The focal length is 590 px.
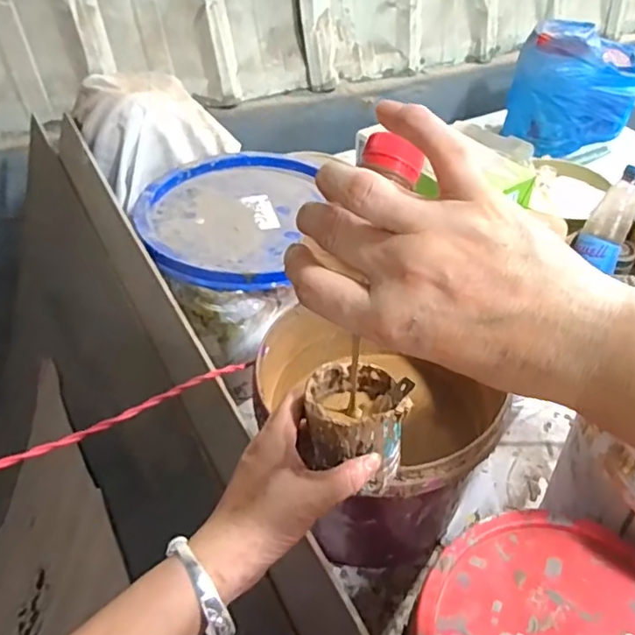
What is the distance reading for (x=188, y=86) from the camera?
1.159 metres

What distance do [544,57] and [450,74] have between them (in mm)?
322

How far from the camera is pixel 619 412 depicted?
0.198 meters

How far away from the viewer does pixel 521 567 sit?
0.394 meters

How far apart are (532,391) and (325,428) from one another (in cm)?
17.7

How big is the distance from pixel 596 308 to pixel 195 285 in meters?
0.483

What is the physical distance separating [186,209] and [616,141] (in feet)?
3.412

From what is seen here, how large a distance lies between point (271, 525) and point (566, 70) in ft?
3.561

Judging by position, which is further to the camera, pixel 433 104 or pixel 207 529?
pixel 433 104

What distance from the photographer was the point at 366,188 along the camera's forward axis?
0.747ft

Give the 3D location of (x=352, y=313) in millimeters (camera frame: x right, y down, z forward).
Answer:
(15, -2, 240)

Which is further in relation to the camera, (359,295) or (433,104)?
(433,104)

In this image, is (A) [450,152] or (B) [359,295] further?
(B) [359,295]

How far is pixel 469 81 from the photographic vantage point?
141.1 centimetres

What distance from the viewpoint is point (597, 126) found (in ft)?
3.982

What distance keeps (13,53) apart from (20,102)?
0.076 metres

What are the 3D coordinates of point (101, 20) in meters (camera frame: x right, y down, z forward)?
(-0.356, -0.500, 1.054)

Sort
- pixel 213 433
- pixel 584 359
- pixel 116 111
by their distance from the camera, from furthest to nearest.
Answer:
pixel 116 111 > pixel 213 433 > pixel 584 359

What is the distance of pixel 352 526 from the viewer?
2.000ft

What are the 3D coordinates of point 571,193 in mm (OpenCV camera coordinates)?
(449, -219, 988)

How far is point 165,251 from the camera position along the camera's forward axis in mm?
641

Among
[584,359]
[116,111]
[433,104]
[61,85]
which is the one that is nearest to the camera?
[584,359]

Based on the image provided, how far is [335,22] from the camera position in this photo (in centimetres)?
121.3
